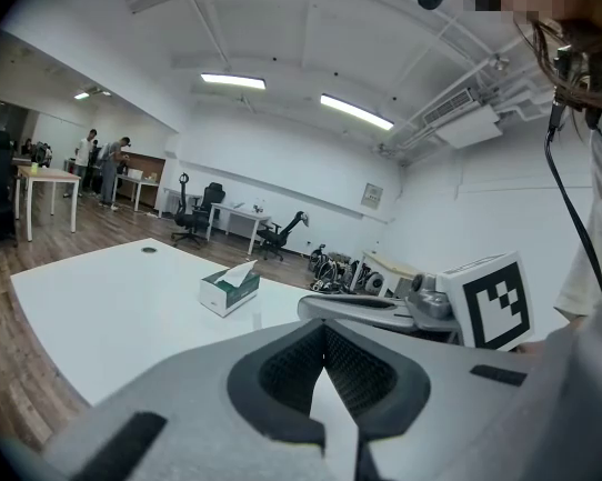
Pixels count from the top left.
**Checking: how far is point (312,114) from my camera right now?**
about 309.1 centimeters

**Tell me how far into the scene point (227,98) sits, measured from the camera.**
about 294.9 centimeters

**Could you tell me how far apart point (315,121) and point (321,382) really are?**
about 418.5 centimeters

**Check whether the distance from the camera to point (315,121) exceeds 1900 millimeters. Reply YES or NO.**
YES

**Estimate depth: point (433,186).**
about 240.8 centimeters

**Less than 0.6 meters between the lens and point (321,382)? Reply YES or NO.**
YES

